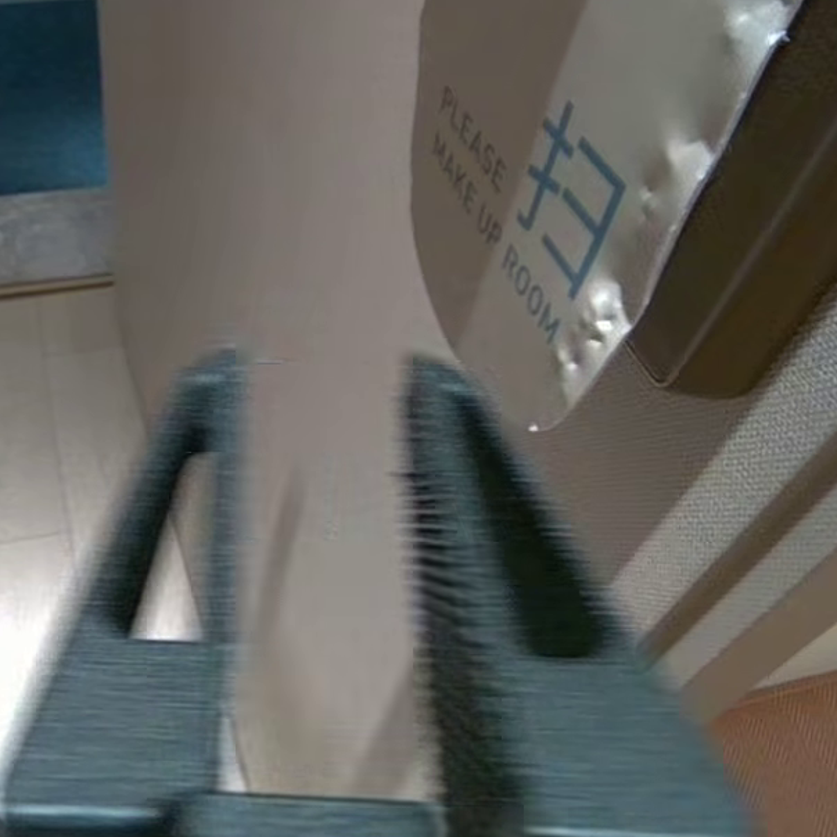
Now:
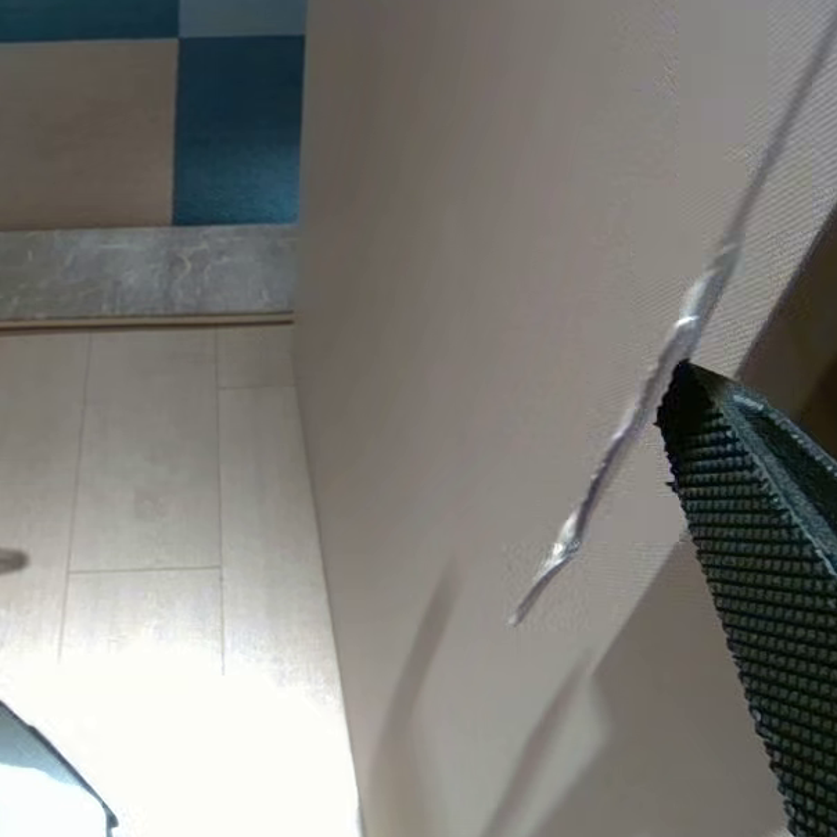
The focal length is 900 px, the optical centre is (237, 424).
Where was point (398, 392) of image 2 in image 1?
[227, 319]
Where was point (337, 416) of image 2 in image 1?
[169, 362]
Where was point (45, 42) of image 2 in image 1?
out of view
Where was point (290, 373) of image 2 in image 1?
[116, 334]
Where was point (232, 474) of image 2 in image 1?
[69, 438]
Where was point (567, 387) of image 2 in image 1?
[384, 262]
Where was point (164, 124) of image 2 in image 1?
out of view
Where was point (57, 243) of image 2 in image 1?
out of view
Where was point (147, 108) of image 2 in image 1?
out of view
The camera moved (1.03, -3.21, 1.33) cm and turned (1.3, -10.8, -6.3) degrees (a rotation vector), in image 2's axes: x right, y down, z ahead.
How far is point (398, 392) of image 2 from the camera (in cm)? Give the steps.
In image 1: (227, 319)
Lens distortion: small
Corrected for the turn = (227, 319) rotated by (-1.3, 10.8, 6.3) degrees = (409, 347)
Parallax in y = 347 − 392 = -45 px
Pixels from centre = 347 − 424 = -77 px
Depth = (focal length × move down − pixels from centre × move ahead) / parallax = (900 × (-3.21) − (-77) × 1.33) / (-45) = (-2889 − (-102.41)) / (-45) = -2786.59 / (-45) = 61.9 cm
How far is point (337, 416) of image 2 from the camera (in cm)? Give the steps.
In image 1: (169, 362)
Lens distortion: small
Corrected for the turn = (169, 362) rotated by (-1.3, 10.8, 6.3) degrees = (345, 385)
Parallax in y = 385 − 416 = -31 px
Pixels from centre = 385 − 424 = -39 px
Depth = (focal length × move down − pixels from centre × move ahead) / parallax = (900 × (-3.21) − (-39) × 1.33) / (-31) = (-2889 − (-51.87)) / (-31) = -2837.13 / (-31) = 91.5 cm
